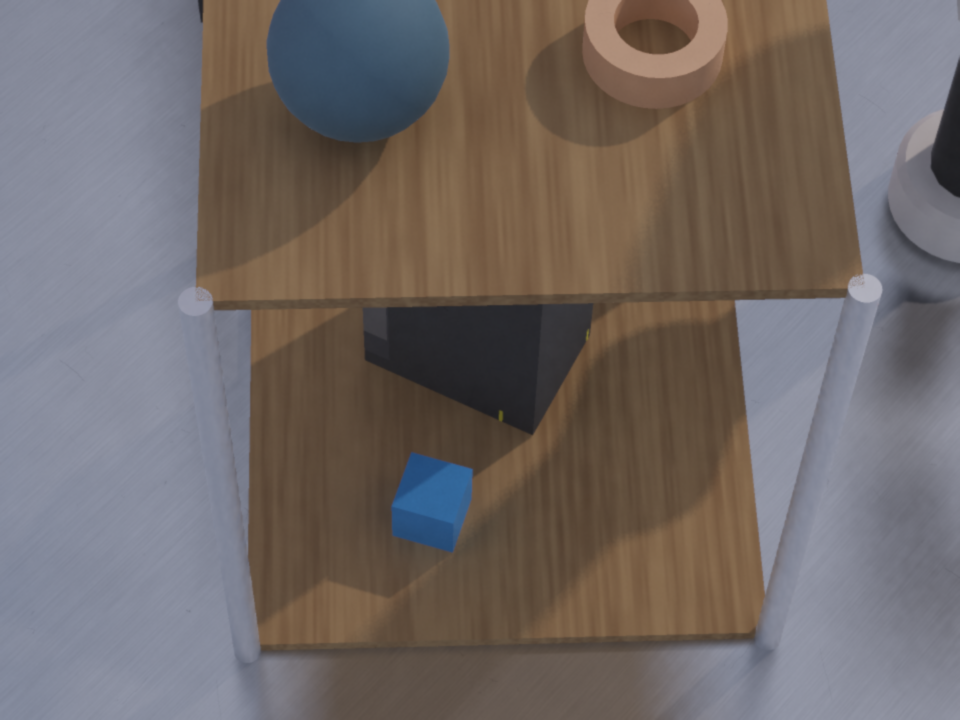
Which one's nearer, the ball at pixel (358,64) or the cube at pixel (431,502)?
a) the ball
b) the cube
a) the ball
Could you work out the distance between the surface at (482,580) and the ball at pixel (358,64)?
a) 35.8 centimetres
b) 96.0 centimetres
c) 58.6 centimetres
a) 35.8 centimetres
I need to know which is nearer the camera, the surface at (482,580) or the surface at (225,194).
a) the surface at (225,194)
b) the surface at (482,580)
a) the surface at (225,194)
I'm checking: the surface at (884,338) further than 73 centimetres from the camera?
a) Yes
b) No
a) Yes
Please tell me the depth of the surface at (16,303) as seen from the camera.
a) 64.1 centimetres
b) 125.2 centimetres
b) 125.2 centimetres
